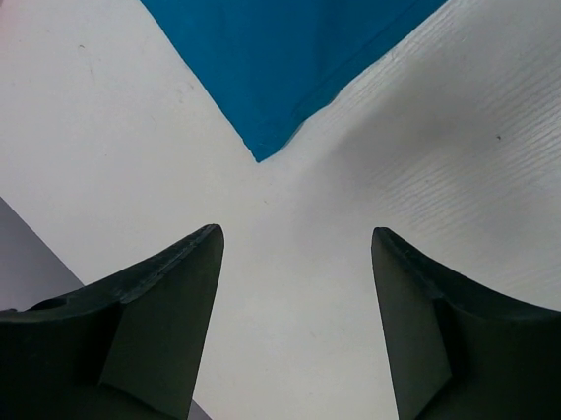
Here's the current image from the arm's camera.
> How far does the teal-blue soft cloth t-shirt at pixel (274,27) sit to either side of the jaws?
left: 0.013 meters
